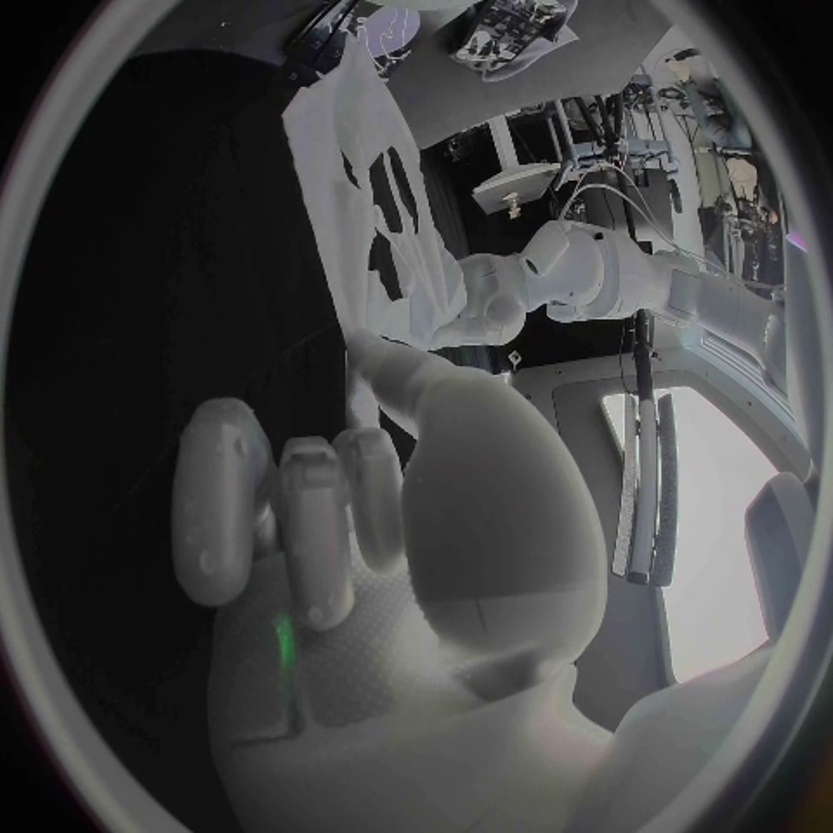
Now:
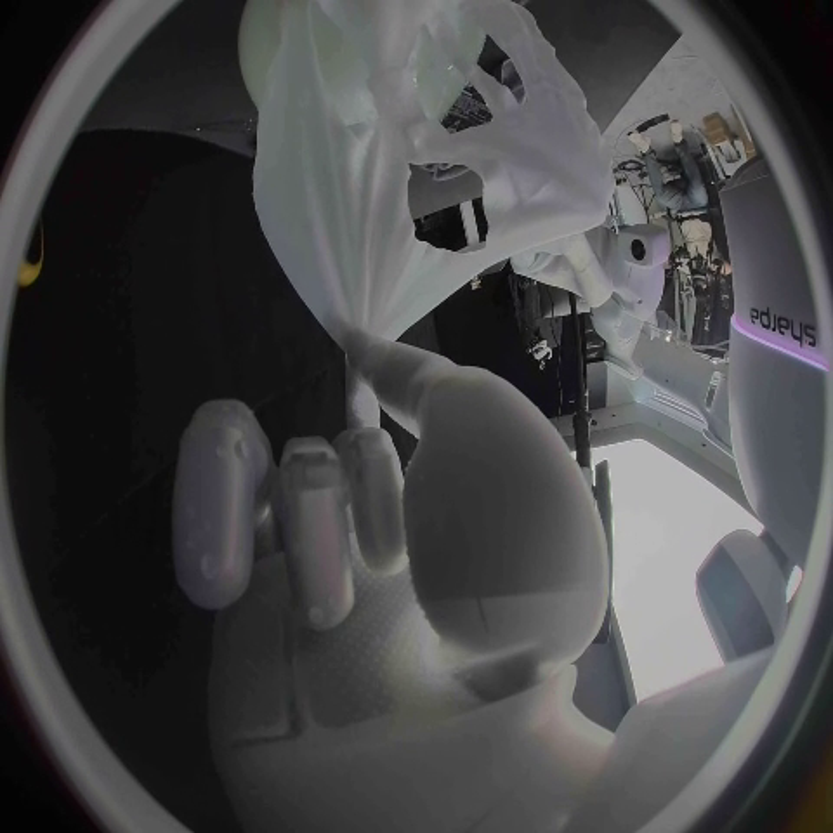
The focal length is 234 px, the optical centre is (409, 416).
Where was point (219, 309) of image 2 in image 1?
[252, 244]
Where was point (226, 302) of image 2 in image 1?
[259, 237]
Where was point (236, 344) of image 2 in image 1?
[274, 278]
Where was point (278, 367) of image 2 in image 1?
[319, 299]
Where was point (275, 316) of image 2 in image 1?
[312, 248]
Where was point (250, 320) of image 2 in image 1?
[286, 252]
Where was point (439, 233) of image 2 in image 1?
[470, 163]
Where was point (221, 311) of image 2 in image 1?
[254, 246]
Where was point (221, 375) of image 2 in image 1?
[259, 312]
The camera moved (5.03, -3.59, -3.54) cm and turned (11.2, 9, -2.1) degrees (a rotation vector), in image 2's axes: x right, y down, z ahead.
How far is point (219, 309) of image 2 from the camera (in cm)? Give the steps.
Same point in image 1: (252, 244)
Lens distortion: too large to triangulate
Depth by eye ≈ 41.2 cm
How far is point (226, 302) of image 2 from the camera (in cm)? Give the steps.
Same point in image 1: (259, 237)
Lens distortion: too large to triangulate
Depth by eye ≈ 42.9 cm
